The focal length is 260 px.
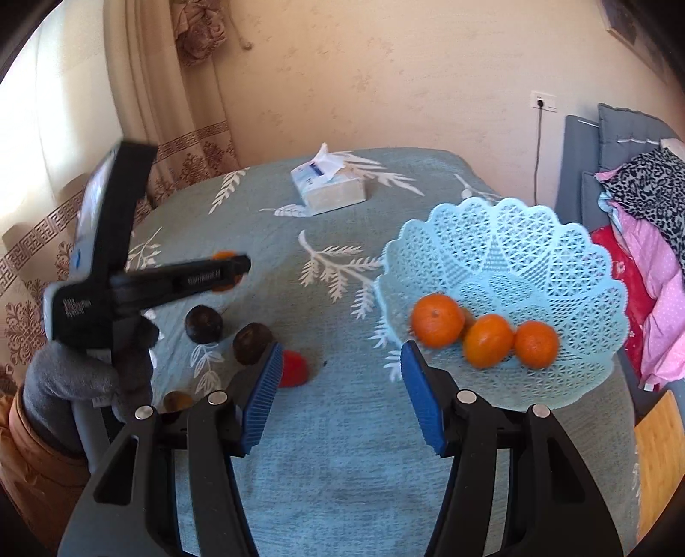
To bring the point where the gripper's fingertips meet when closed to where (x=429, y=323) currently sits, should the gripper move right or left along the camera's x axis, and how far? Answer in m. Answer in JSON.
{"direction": "right", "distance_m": 0.059}

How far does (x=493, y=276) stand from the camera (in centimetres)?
23.4

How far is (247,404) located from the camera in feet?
0.237

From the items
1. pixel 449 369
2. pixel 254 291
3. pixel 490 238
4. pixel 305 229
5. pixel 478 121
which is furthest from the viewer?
pixel 478 121

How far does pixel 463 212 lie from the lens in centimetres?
24.7

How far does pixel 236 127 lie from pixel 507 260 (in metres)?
1.232

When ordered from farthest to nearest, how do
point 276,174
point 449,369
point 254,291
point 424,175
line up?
1. point 276,174
2. point 424,175
3. point 254,291
4. point 449,369

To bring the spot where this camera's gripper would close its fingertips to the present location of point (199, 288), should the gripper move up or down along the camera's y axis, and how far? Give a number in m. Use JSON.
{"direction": "up", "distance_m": 0.032}

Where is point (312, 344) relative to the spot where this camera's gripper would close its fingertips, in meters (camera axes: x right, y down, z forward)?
(-0.024, 0.018, 0.092)

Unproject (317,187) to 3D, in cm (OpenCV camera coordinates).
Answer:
(-3.1, -13.7, 36.4)

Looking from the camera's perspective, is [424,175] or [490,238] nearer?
[490,238]

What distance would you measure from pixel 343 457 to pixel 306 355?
0.092 m

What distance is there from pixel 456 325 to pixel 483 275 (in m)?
0.107

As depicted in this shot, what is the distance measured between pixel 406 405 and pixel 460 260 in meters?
0.157

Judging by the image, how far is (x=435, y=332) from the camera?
0.542 ft

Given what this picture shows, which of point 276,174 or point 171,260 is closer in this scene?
point 171,260

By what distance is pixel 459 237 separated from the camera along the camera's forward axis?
252 millimetres

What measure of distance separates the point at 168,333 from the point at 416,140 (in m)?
1.170

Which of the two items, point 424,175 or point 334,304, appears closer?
point 334,304

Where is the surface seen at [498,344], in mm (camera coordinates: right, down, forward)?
(109, 43, 154)

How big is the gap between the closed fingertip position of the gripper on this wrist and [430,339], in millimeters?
71

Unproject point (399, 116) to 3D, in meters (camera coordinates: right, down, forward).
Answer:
(0.262, -0.715, 0.963)

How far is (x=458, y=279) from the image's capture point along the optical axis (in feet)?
0.796

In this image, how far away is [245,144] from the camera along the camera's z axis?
3.501 ft

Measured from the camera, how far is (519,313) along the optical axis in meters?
0.194

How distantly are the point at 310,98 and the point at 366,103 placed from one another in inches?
9.52

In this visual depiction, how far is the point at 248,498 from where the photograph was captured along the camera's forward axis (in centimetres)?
12.3
